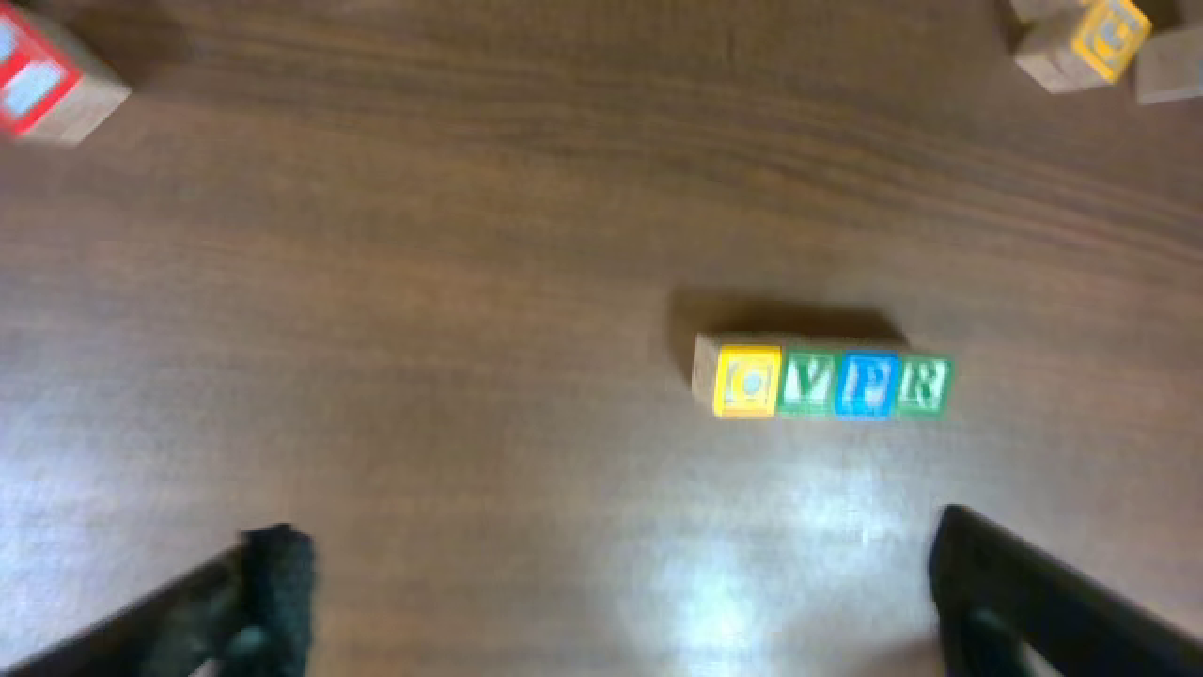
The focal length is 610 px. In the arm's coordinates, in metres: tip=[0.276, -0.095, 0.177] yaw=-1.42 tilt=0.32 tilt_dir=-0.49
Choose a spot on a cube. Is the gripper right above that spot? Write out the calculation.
Cube: at (1076, 53)
Where the gripper would land: (519, 330)
Error right in the picture ≈ 0.246 m
Error up in the picture ≈ 0.126 m
Picture right, in the arm's axes = (cos(yaw), sin(yaw)) = (cos(-1.42), sin(-1.42)) = (0.150, -0.989)
Picture up, in the arm's axes = (-sin(yaw), cos(yaw)) = (0.989, 0.150)
Move = error right × picture right + error up × picture up = 0.246 × (0.150, -0.989) + 0.126 × (0.989, 0.150) = (0.162, -0.224) m
Goal = tip + move = (0.276, -0.095) + (0.162, -0.224) = (0.438, -0.319) m
Length of the move = √(0.162² + (-0.224)²) = 0.276 m
Lined up (within 0.02 m)? 0.276 ≥ 0.02, so no
